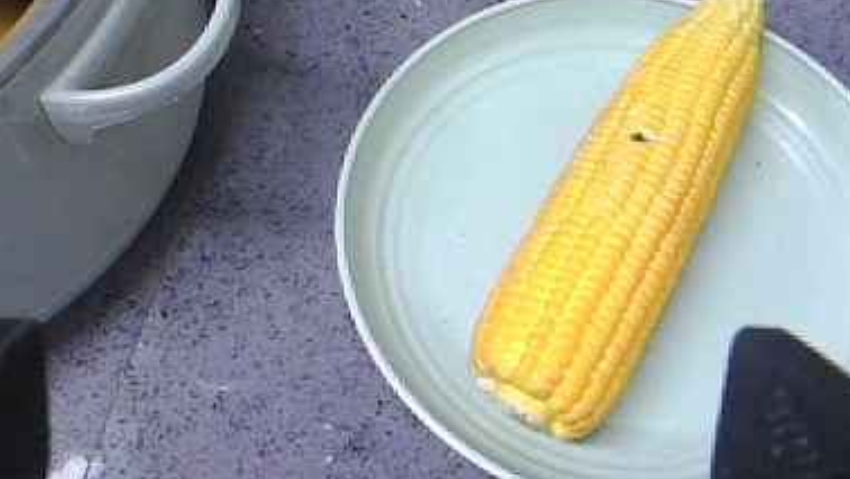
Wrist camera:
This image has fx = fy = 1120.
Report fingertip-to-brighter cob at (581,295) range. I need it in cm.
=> 22.7 cm.
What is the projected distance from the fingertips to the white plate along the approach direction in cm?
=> 24.5 cm.
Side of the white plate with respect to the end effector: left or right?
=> Right.
